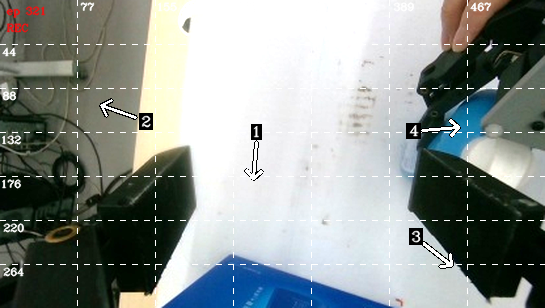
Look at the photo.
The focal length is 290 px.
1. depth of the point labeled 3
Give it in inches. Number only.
13.3
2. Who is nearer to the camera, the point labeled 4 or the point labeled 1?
point labeled 4
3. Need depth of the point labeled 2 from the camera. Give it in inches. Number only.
52.9
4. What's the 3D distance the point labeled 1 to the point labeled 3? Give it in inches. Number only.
10.6
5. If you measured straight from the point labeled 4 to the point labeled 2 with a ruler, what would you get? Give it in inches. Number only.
59.1
